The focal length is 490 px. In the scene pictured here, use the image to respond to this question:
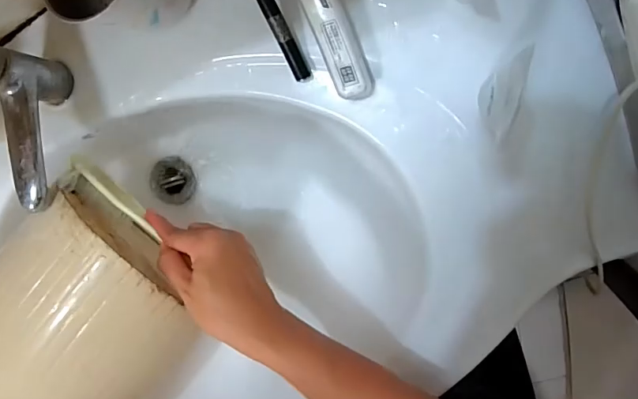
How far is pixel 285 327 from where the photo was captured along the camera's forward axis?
360 mm

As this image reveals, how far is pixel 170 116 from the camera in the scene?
0.552 metres

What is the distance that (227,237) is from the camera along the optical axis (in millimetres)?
370

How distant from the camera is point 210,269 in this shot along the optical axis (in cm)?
35.2

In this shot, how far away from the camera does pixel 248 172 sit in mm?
542

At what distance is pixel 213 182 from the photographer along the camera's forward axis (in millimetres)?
562

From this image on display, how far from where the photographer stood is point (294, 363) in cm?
34.4

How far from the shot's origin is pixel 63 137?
0.428m

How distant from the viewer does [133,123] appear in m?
0.563
